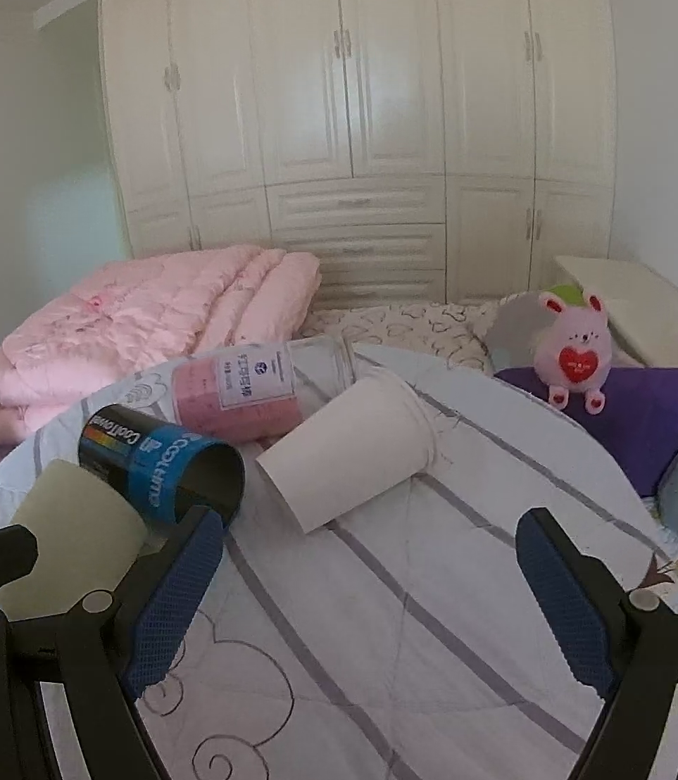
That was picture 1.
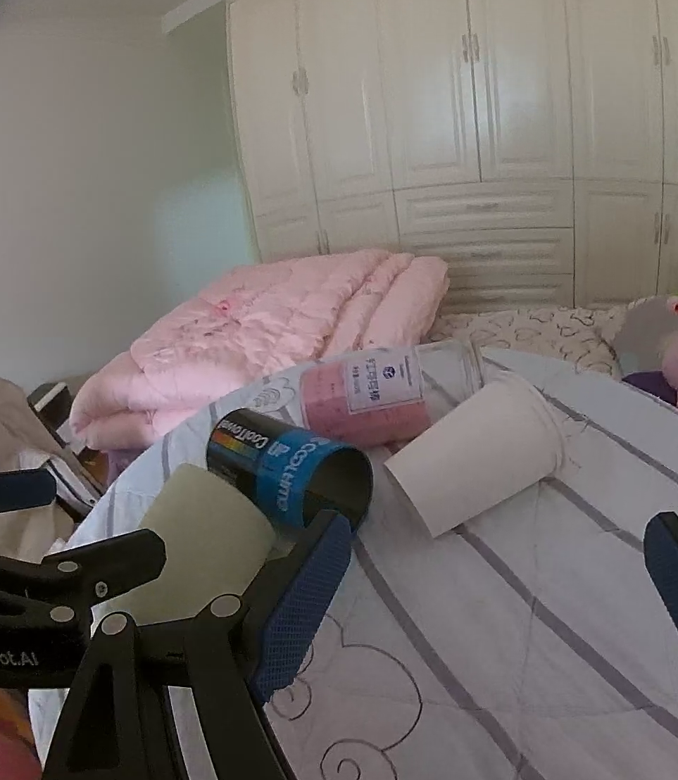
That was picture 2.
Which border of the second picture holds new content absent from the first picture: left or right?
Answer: left
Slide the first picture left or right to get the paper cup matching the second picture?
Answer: right
